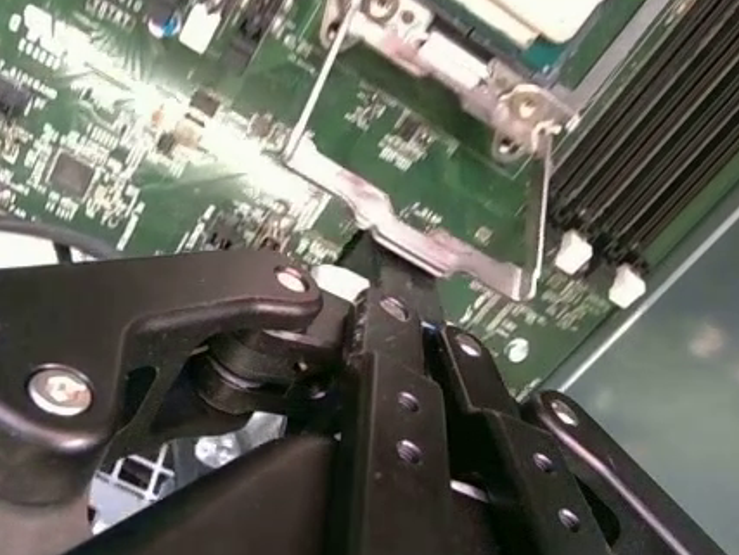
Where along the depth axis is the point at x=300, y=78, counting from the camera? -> 184 mm
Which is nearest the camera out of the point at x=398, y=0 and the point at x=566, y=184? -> The point at x=398, y=0
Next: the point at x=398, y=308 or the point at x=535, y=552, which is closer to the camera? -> The point at x=535, y=552
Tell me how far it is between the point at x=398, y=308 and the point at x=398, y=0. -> 82 mm
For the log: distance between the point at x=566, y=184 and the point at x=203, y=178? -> 103 mm
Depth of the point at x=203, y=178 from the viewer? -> 197 mm
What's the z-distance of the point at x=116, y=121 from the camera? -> 188 mm
